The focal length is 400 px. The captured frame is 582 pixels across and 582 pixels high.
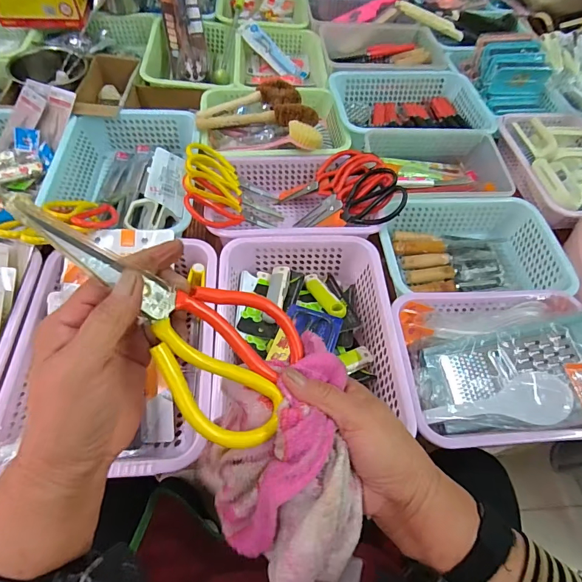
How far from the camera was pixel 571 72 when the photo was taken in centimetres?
97.0

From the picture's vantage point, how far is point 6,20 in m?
0.938

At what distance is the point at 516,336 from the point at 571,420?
123 mm

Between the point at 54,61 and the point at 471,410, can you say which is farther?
the point at 54,61

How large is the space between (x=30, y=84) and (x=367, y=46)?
839mm

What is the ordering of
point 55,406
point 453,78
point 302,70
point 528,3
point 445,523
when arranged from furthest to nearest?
point 528,3
point 302,70
point 453,78
point 445,523
point 55,406

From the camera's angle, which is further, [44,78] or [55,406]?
[44,78]

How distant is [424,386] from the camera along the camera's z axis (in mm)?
574

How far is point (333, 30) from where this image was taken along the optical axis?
3.634 feet

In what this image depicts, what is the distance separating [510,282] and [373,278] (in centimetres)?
28.9

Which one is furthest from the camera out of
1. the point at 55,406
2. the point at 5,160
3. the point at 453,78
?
the point at 453,78

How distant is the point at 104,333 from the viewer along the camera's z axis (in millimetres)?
216

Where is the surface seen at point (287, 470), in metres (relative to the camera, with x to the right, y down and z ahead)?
(-0.002, 0.116, 0.255)

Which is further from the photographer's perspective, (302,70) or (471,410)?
(302,70)

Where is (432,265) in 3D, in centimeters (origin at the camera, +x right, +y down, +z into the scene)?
(25.3, -4.6, 70.7)

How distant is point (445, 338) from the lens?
59.0 cm

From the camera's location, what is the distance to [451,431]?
1.751 ft

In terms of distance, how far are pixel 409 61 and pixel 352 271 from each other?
2.353 feet

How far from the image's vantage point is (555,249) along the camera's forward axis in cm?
67.3

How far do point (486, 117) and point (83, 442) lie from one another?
38.09 inches

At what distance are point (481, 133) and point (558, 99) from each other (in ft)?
1.053

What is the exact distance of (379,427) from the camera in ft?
0.891

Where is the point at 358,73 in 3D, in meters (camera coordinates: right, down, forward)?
(0.162, -0.522, 0.947)
